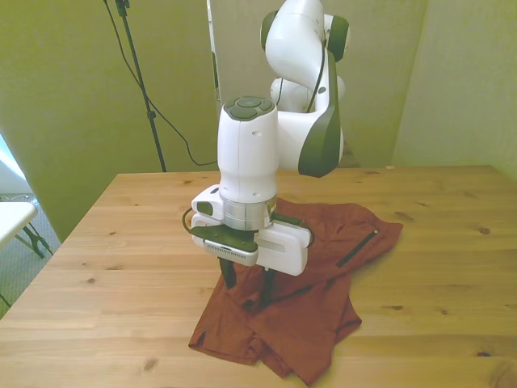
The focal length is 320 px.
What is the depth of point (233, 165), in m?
0.42
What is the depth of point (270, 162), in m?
0.43
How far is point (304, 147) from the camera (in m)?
0.47
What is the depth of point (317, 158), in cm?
47.0
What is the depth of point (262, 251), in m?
0.50
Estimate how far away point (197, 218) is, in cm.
52.6
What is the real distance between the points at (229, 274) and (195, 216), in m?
0.13
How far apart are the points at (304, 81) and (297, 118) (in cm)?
15.6
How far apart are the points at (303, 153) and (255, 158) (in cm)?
9.4
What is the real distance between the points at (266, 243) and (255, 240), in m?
0.02
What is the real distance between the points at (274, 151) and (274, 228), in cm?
11.9
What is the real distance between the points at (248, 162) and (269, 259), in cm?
16.9
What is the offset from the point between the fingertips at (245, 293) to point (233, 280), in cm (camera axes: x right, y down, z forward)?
-2.4, -2.2, 0.5
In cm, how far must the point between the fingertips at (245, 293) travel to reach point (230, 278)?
4.0
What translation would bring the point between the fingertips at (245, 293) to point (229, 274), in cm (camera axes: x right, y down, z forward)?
-2.8, -3.8, -1.5
